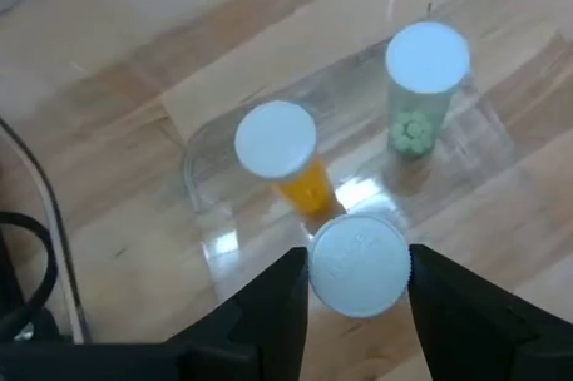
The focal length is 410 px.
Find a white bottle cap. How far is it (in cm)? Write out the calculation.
Location: (277, 132)
Endpoints: (235, 140), (315, 140)
Span in pixels = 315 - 235 = 80 px
True span ≈ 2.7 cm
Distance from the camera = focal length × true span / span in pixels = 410 × 2.7 / 80 = 13.8 cm
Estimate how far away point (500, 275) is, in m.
0.172
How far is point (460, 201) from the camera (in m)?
0.181
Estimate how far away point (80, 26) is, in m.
0.233
